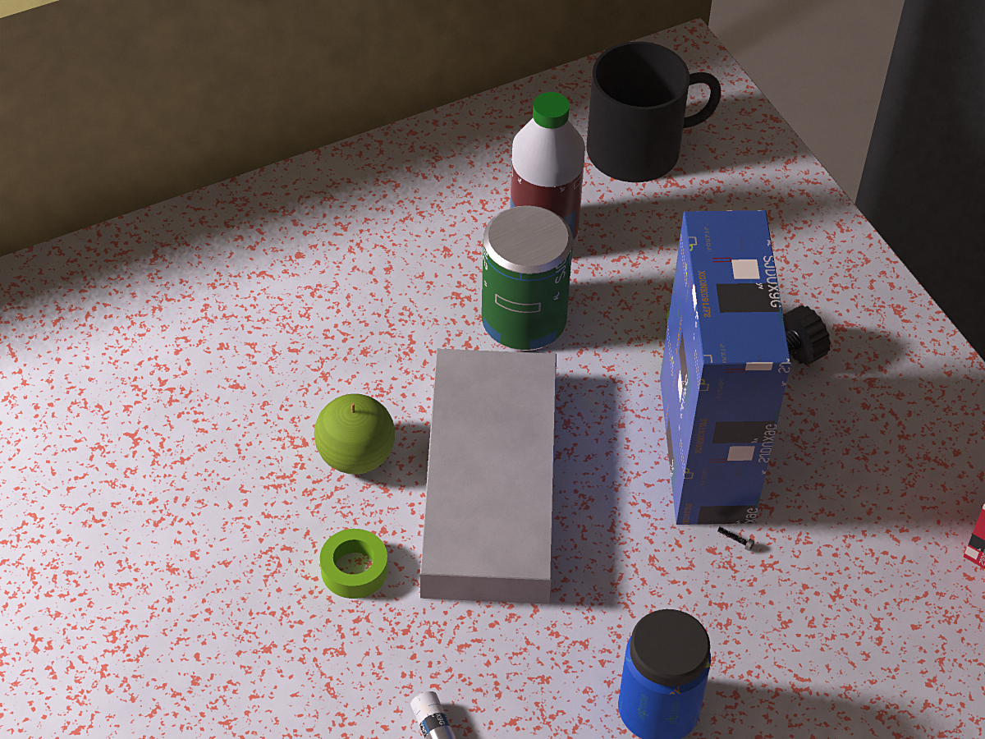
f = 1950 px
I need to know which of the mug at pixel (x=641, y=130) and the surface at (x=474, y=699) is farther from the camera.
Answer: mug at pixel (x=641, y=130)
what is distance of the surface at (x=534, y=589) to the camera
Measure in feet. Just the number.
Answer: 4.9
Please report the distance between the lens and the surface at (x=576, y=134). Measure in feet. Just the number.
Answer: 5.4
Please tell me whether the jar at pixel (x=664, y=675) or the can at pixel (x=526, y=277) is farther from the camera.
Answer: can
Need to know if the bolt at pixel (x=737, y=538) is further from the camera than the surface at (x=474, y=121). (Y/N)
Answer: N
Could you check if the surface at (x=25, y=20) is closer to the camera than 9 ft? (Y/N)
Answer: Y
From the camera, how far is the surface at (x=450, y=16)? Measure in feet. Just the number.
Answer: 5.8
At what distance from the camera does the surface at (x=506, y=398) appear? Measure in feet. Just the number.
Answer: 5.2
